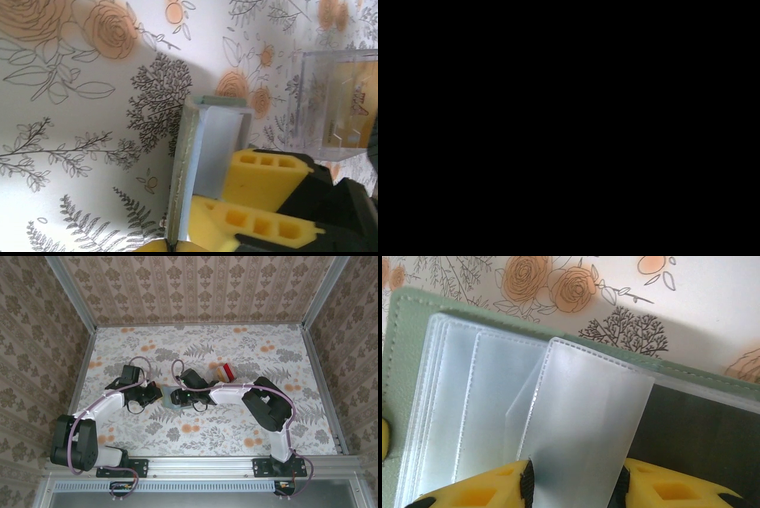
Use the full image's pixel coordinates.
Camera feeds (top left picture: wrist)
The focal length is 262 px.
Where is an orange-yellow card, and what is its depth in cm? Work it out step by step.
Position in the image: (348, 99)
Opposite edges: (347, 147), (357, 61)
Span in the image = √((357 - 347)² + (147 - 61)²) = 87 px
Physical span ≈ 8.4 cm
Depth = focal length × physical span / span in the image = 262 × 8.4 / 87 = 25.3 cm
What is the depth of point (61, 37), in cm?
11.6
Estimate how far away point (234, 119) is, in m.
0.153
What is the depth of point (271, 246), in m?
0.108
